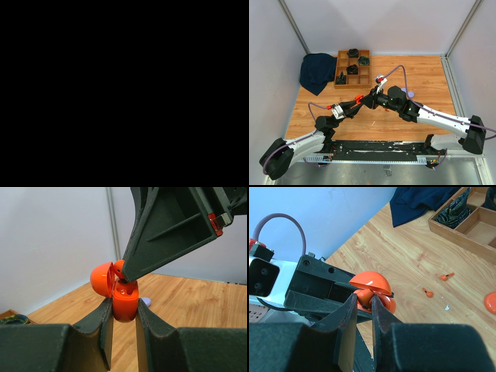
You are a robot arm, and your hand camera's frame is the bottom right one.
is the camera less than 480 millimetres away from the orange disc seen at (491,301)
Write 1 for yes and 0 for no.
1
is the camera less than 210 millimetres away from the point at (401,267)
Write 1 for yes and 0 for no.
0
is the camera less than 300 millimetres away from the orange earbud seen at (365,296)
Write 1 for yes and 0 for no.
1
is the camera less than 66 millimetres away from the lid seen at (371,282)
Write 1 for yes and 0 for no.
0
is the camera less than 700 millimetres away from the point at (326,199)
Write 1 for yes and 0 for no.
1
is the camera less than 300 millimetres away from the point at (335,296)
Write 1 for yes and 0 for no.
1
